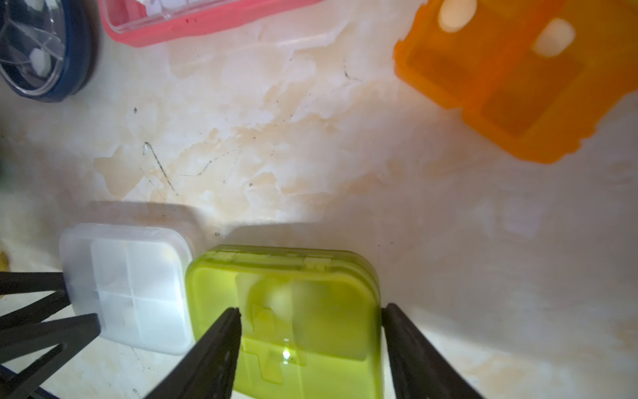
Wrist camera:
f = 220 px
The estimated distance from the pink pillbox at (206, 17) to the orange pillbox at (517, 87) is 12.5 cm.
The 3D distance between the point at (414, 56) and the point at (78, 174) comes to 21.9 cm.
Checking the orange pillbox at (517, 87) against the pink pillbox at (206, 17), the one with less depth is the orange pillbox.
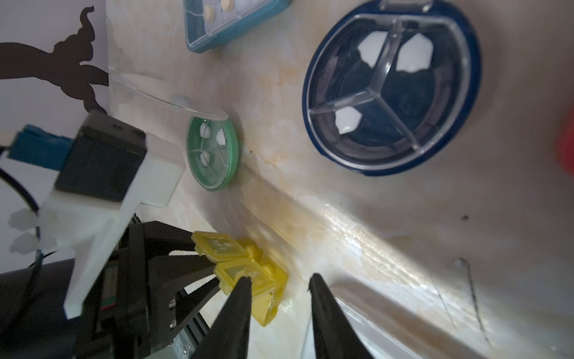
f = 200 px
The estimated distance from the green round box at (213, 155) to the blue box at (231, 24) is 10.2 cm.
The 3D distance between the yellow box at (264, 279) and the navy round box at (391, 87) comes to 13.9 cm.
Checking the green round box at (213, 155) against the navy round box at (391, 87), the one with less depth is the navy round box.
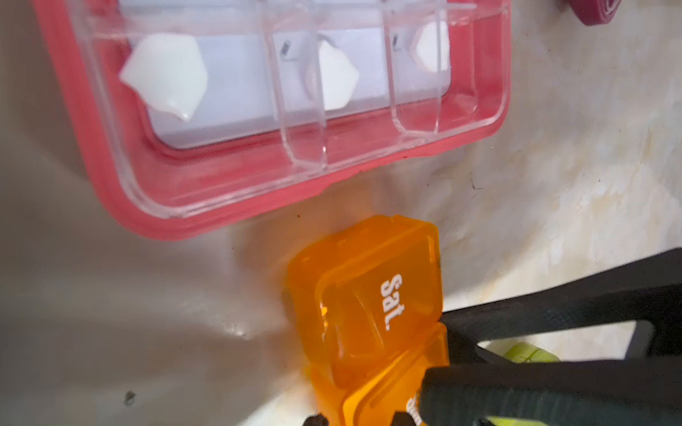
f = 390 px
The estimated distance from the red box at (180, 221) to the orange box at (366, 296) is 4.7 cm.
The 3D distance between the point at (33, 378) and the point at (459, 354) comes to 10.9 cm.
Checking the red box at (180, 221) against the orange box at (366, 296), the one with less depth is the red box.
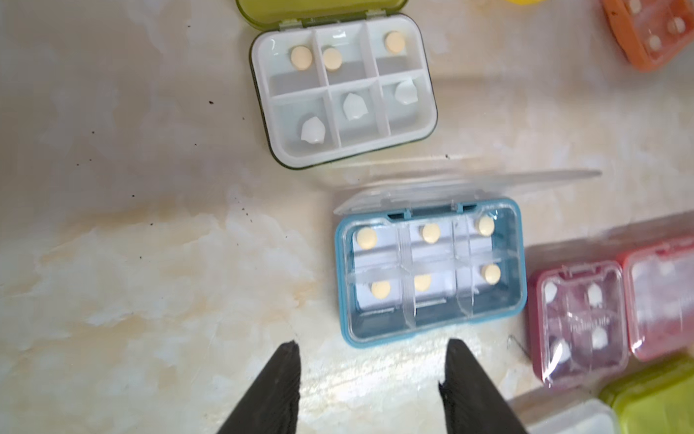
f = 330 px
The estimated distance from the blue box at (429, 270) to the point at (163, 86) is 17.1 cm.
The 3D distance between the point at (156, 291) and the point at (146, 82) comes to 9.7 cm.
Checking the point at (135, 64) against the point at (506, 39), the one with less depth is the point at (135, 64).
